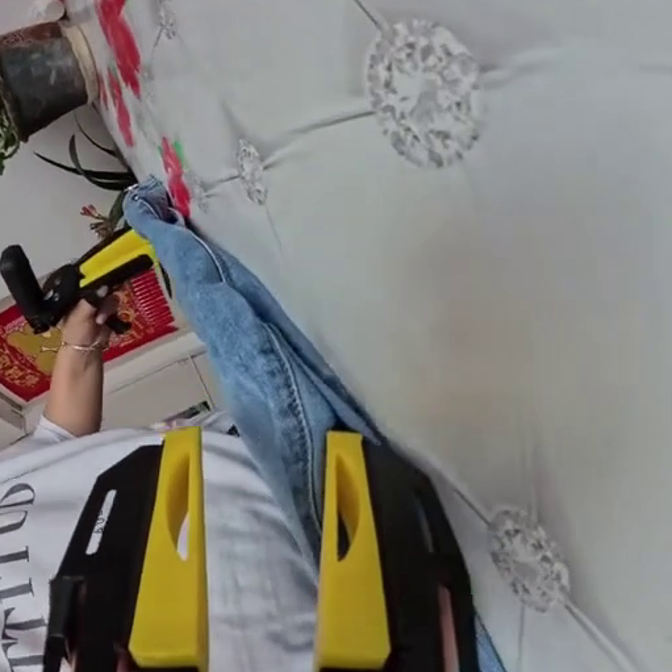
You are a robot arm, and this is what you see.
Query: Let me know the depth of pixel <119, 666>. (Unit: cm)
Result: ~3.7 cm
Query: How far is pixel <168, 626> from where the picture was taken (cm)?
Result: ~4.7 cm
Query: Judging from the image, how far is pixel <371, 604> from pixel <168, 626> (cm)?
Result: ~4.0 cm
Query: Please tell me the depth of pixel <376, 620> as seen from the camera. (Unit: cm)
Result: ~5.6 cm
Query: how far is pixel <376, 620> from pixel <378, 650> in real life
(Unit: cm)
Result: ~0.6 cm
